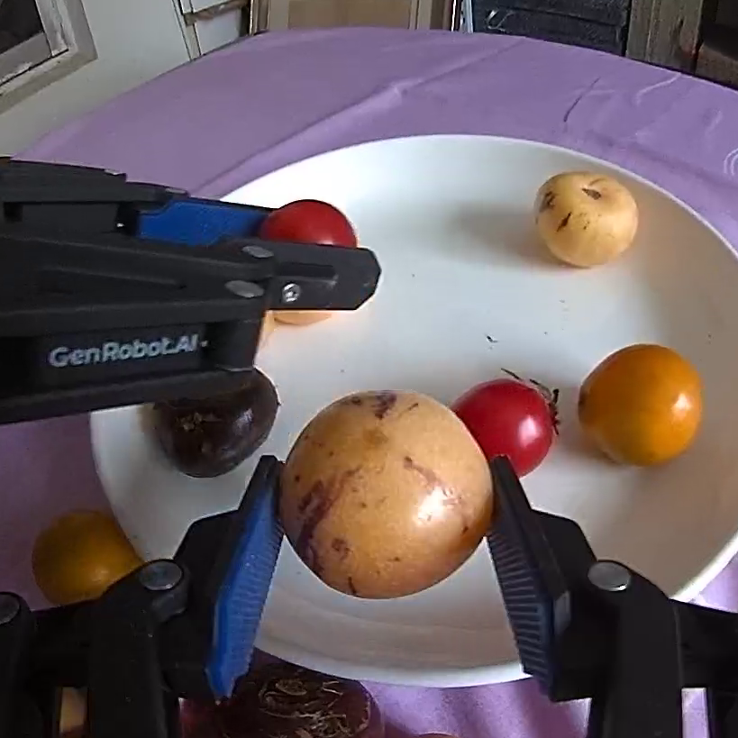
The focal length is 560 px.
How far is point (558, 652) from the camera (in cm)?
6.6
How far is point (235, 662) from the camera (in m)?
0.070
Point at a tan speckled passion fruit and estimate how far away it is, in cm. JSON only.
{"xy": [387, 498], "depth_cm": 9.7}
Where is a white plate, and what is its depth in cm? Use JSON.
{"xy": [471, 299], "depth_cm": 23.3}
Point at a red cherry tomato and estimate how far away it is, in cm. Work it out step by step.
Pixel: (512, 417)
Edges: (489, 381), (543, 459)
Size in pixels = √((543 − 489)² + (459 − 381)²) = 95 px
Real size ≈ 2.8 cm
Distance from the camera = focal length × real size ÷ size in pixels = 560 × 2.8 ÷ 95 = 16.5 cm
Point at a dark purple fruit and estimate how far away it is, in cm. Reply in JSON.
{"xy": [306, 731], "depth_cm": 10.2}
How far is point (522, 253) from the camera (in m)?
0.249
